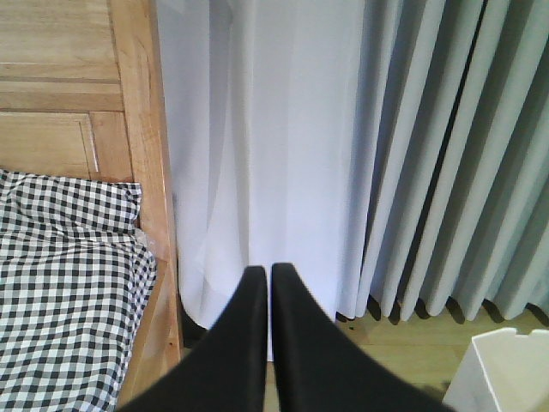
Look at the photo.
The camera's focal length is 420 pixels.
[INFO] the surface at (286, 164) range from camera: 3 ft
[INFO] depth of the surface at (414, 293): 4 ft
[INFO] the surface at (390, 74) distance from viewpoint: 3 ft
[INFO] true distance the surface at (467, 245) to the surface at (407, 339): 1 ft
